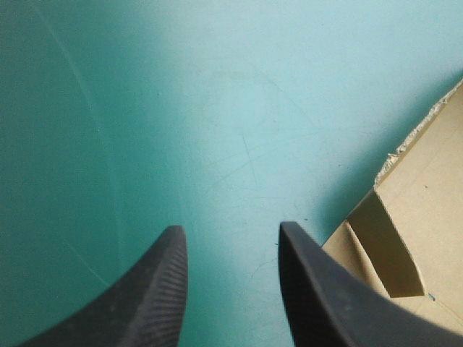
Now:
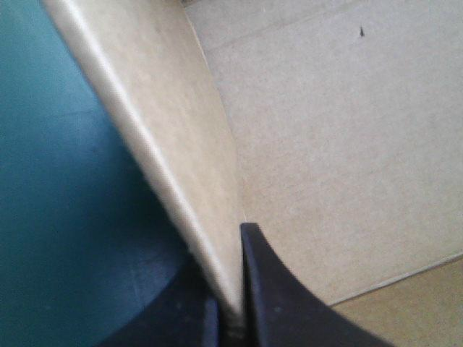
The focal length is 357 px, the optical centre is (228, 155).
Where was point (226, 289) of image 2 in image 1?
moved
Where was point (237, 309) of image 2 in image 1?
moved
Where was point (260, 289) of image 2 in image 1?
on the gripper
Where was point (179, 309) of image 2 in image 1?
on the gripper
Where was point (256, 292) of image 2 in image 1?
on the gripper
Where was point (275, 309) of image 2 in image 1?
on the gripper
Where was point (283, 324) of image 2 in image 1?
on the gripper
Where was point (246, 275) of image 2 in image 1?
on the gripper
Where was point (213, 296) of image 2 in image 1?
on the gripper
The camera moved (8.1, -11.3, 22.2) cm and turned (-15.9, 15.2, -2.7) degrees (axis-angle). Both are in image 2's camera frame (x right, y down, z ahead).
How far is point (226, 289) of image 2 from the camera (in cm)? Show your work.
In image 1: it moved, so can't triangulate
Estimated depth ~ 7.6 cm
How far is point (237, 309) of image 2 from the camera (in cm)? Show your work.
In image 1: it moved, so can't triangulate
Estimated depth ~ 7.6 cm
